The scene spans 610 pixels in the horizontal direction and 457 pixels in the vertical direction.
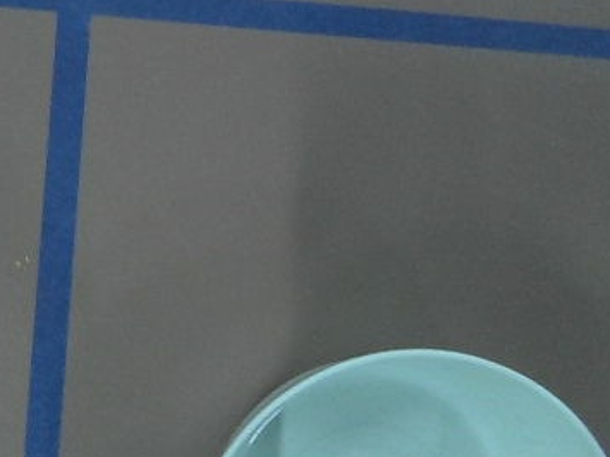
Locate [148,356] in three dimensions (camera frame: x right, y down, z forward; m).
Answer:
(-0.047, 0.039, 0.239)

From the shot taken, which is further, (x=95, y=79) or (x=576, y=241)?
(x=576, y=241)

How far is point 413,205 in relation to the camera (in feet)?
0.839

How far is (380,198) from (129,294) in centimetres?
8.3

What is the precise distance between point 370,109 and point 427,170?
0.088 feet

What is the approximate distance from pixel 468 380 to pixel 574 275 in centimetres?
6.3

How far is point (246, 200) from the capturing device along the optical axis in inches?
9.60

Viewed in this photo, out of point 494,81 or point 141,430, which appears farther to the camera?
point 494,81

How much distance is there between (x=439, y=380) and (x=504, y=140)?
0.080 metres

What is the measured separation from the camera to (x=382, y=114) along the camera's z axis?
0.253m

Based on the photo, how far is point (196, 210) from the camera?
0.789ft

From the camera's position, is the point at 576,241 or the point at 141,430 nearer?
the point at 141,430

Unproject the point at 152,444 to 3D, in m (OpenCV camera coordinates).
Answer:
(-0.046, 0.065, 0.240)

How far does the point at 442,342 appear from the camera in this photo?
0.260 m

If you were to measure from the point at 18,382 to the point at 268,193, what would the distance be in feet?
0.307

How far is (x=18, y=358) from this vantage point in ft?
0.754

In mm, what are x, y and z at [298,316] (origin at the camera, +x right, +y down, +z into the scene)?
(-2, 27, 249)

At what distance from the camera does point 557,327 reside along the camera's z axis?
26.8cm

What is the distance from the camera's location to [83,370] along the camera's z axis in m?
0.234

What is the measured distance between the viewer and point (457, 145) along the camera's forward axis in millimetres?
258
